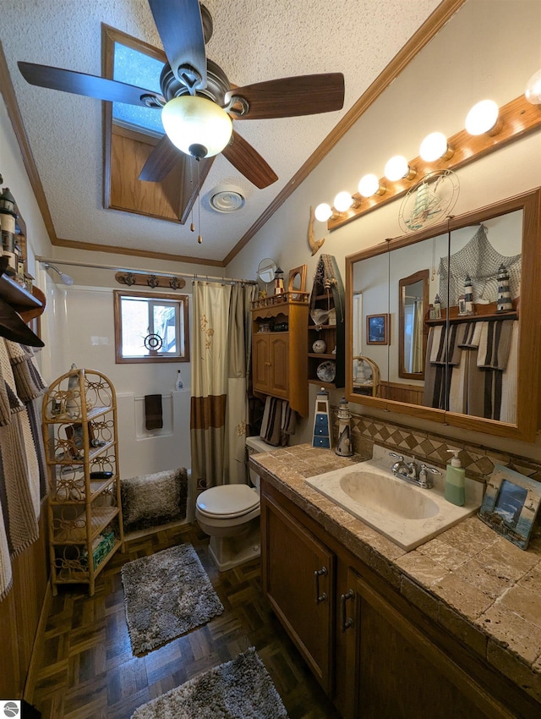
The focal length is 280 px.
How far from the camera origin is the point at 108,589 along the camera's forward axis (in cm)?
169

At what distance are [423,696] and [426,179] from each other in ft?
5.60

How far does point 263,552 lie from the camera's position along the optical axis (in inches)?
57.8

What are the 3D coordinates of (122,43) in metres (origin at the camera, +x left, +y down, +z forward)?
(0.60, -1.28, 1.14)

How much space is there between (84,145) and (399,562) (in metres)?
2.41

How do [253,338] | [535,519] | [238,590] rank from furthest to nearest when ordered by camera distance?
1. [253,338]
2. [238,590]
3. [535,519]

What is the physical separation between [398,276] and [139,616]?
7.13ft

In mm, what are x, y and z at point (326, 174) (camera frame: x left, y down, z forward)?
(-341, -1119, 1701)

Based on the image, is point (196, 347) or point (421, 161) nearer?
point (421, 161)

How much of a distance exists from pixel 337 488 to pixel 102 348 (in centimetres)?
256

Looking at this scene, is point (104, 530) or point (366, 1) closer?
point (366, 1)

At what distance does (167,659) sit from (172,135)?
7.17ft

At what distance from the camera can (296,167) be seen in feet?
6.04

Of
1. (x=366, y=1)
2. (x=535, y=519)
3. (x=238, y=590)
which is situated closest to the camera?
(x=535, y=519)

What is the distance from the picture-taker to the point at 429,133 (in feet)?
3.88

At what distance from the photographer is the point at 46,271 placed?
6.60ft

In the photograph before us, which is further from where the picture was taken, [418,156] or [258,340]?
[258,340]

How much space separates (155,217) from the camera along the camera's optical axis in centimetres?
225

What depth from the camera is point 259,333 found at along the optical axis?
2.10 meters

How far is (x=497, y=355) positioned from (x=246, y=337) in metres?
1.74

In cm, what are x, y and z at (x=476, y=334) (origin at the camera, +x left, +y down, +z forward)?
(-74, -9, 101)

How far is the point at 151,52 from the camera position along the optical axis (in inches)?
46.4

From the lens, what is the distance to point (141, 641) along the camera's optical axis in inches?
53.8
